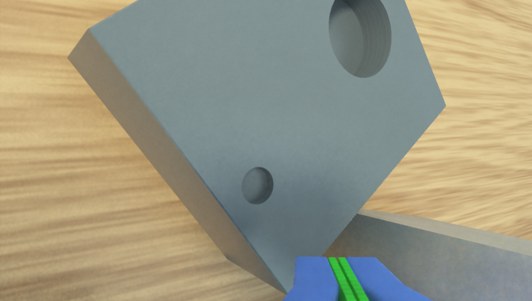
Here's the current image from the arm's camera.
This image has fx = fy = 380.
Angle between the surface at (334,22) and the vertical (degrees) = 90
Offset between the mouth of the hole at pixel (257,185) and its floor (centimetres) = 0.4
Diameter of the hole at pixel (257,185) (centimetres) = 1.3
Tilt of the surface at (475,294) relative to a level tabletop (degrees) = 90
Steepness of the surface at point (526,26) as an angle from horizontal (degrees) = 0
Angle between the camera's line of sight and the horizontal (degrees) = 57
